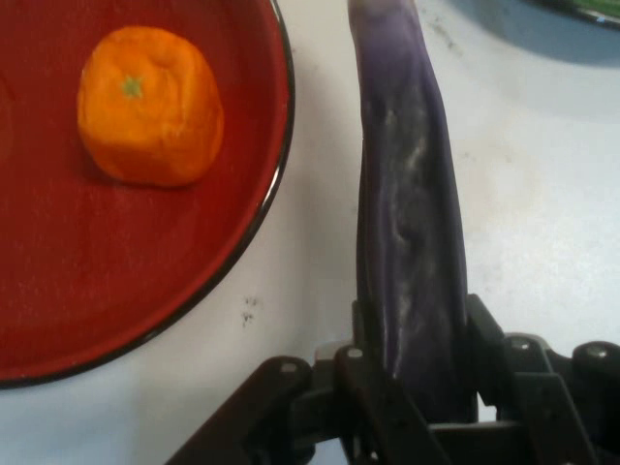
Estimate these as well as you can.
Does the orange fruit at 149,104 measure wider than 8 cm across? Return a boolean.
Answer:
False
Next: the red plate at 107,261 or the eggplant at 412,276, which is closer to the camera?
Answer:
eggplant
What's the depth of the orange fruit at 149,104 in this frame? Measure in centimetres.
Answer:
23.1
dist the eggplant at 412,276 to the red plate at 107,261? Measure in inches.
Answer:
6.2
